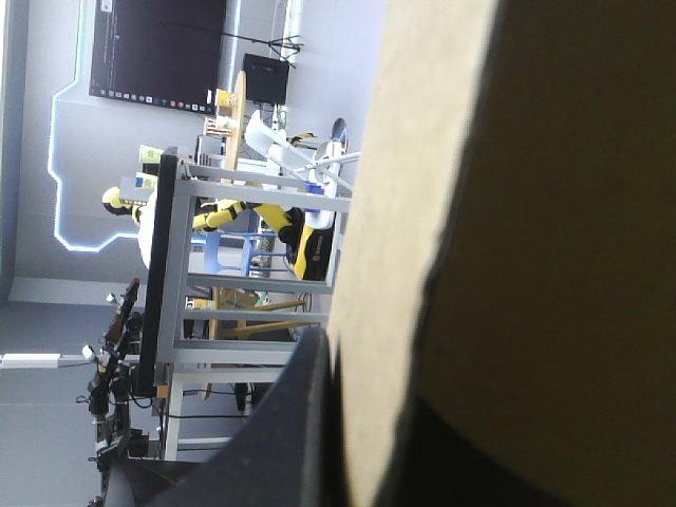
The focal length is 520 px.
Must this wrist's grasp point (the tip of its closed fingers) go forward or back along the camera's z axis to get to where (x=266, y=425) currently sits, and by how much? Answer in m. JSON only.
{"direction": "back", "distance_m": 0.042}

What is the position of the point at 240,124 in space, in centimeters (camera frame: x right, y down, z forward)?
(-57.7, -64.1, 323.1)

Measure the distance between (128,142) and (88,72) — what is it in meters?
0.794

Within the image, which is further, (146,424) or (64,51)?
(64,51)

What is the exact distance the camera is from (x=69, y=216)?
5824 millimetres

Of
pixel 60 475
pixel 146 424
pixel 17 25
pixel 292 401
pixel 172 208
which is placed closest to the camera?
pixel 292 401

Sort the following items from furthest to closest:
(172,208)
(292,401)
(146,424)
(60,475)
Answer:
(60,475), (146,424), (172,208), (292,401)

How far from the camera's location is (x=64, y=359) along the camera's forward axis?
84.69 inches

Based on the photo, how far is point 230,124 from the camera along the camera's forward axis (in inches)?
135.69

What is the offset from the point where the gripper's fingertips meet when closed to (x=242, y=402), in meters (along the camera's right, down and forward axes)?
(-0.421, 0.775, 2.291)

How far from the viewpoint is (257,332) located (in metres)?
3.250

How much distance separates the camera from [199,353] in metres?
1.790

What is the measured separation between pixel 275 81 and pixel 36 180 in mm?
2773

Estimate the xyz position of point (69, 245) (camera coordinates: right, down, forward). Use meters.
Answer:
(-2.961, 0.201, 5.903)

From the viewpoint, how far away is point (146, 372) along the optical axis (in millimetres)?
1741

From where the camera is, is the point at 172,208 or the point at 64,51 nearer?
the point at 172,208

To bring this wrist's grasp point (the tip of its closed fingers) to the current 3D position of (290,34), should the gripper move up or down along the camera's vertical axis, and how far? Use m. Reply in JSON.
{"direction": "up", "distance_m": 2.110}

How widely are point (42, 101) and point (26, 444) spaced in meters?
3.410

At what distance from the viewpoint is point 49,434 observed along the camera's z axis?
13.136 ft

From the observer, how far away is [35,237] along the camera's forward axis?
5.814 m

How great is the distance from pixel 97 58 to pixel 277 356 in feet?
15.746

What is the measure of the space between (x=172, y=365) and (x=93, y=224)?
180.58 inches

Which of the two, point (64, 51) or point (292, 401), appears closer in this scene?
point (292, 401)

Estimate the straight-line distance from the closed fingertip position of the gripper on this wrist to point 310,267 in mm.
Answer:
3127

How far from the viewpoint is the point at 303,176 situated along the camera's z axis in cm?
254.4

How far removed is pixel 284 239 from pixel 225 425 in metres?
1.331

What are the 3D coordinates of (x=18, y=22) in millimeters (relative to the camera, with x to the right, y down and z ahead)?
(-3067, -1999, 5136)
